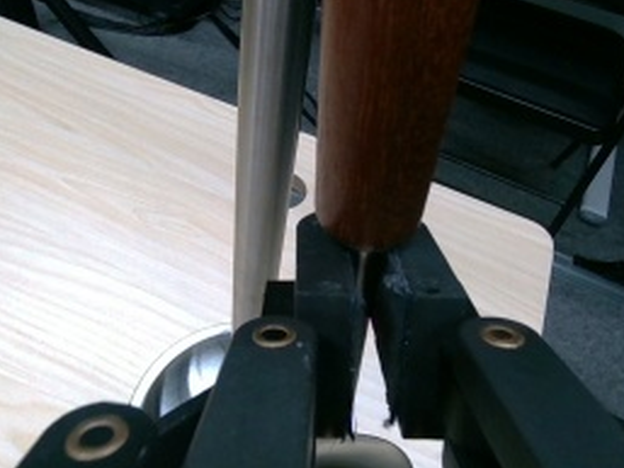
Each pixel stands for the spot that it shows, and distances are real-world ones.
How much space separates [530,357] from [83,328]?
36.7cm

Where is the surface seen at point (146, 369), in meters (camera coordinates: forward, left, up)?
(0.361, 0.112, -0.092)

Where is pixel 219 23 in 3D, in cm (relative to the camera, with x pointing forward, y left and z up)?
(175.1, 31.0, 71.1)

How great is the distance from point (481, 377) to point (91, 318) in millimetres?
369

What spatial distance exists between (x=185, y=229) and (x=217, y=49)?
1455mm

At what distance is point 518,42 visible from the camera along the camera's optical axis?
3.591 feet

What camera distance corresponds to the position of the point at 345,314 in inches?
3.15

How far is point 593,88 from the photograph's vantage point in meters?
1.017

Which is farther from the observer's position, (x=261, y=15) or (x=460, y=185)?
(x=460, y=185)

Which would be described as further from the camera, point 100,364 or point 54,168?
point 54,168

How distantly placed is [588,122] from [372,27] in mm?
1074

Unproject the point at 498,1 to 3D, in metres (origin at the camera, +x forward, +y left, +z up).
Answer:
(1.200, -0.432, 0.538)

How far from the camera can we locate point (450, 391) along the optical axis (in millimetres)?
78

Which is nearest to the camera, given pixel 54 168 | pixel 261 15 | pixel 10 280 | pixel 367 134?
pixel 367 134

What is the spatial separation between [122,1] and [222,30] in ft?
1.098

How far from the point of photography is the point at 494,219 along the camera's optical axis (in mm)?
496

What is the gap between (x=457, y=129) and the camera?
157.0 cm

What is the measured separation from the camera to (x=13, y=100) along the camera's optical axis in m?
0.522

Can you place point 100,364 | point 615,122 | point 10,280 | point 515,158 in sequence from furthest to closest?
point 515,158, point 615,122, point 10,280, point 100,364

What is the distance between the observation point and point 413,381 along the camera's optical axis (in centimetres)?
8.2

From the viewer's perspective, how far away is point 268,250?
0.188 meters

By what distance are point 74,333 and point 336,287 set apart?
346 mm

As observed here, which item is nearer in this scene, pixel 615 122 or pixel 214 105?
pixel 214 105
